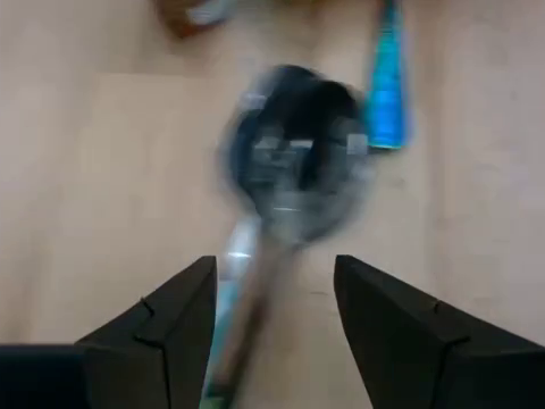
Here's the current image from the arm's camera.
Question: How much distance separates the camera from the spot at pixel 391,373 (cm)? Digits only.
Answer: 7.7

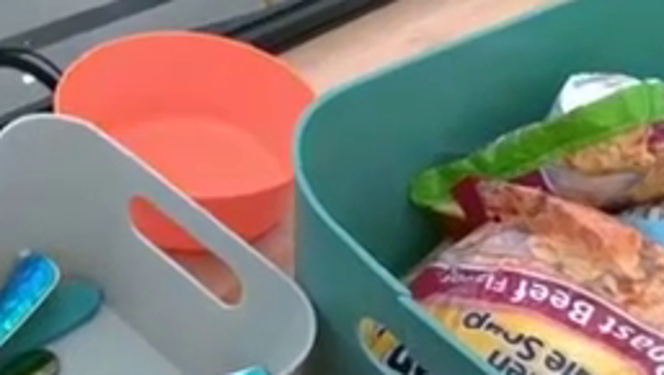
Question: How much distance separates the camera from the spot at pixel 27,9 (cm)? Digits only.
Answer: 202.7

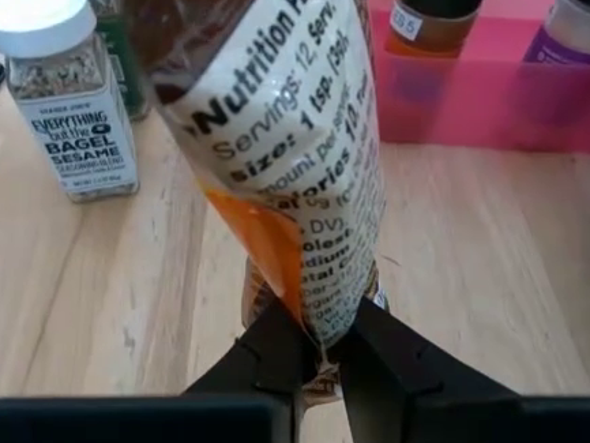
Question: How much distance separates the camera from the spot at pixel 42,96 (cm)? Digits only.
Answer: 19.6

